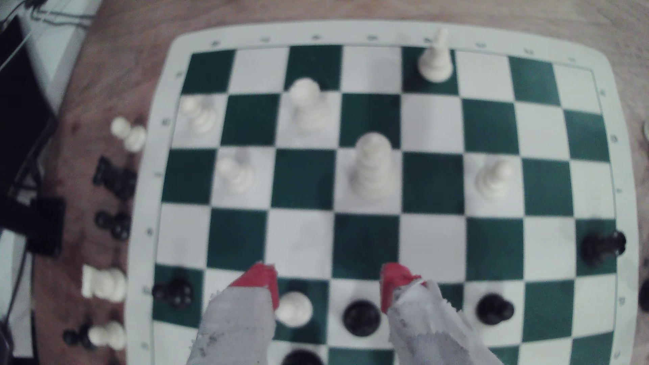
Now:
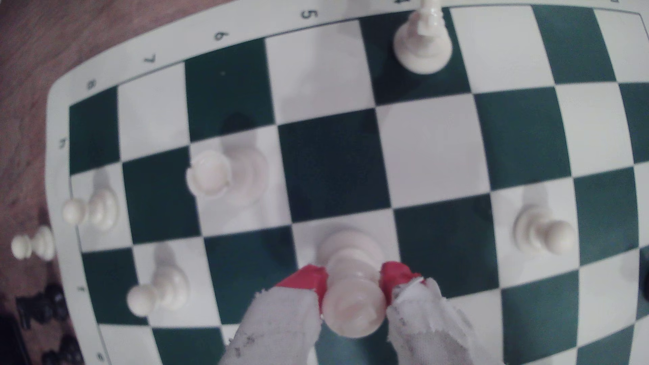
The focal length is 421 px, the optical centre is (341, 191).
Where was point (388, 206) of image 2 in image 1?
[399, 148]
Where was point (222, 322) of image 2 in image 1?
[270, 206]
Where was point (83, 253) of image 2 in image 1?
[171, 148]
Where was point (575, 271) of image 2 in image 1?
[521, 220]
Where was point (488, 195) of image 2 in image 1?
[462, 155]
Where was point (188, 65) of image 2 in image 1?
[292, 49]
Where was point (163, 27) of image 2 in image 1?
[277, 23]
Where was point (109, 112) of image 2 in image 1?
[226, 64]
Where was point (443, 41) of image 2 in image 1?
[447, 62]
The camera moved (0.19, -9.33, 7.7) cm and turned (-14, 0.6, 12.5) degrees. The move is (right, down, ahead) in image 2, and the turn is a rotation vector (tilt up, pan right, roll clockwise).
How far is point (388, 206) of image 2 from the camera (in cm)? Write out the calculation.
In image 1: (399, 148)
Lens distortion: small
With the camera's turn undone = (399, 148) rotated by (14, -0.6, -12.5) degrees = (375, 28)
Disparity in y = 28 - 206 = -178 px
Pixels from centre = 28 - 191 = -163 px
Depth = (focal length * move down - pixels from centre * move ahead) / disparity = (421 * (-9.33) - (-163) * 7.7) / (-178) = (-3927.93 - (-1255.1)) / (-178) = -2672.83 / (-178) = 15.0 cm
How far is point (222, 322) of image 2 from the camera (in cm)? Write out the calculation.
In image 1: (270, 206)
Lens distortion: too large to triangulate
Depth by eye ≈ 15.7 cm
